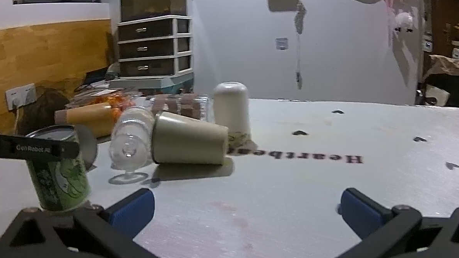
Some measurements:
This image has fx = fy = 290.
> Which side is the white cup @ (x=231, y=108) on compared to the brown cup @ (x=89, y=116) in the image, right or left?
Right.
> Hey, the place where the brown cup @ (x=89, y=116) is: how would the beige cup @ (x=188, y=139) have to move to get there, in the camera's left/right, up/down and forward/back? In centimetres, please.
Left 23.2 cm, up 3.4 cm, forward 11.4 cm.
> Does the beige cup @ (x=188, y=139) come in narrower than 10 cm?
Yes.
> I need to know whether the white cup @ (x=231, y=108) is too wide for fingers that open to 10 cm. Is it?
No.
